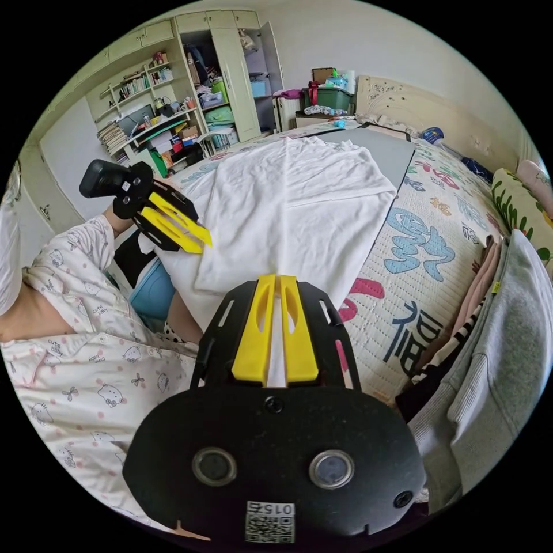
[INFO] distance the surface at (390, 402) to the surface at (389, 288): 178mm
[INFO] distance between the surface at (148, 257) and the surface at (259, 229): 868mm
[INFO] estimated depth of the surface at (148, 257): 776mm
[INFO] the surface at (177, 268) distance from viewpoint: 300mm
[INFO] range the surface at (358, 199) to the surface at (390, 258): 162mm
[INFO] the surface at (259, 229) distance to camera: 295mm
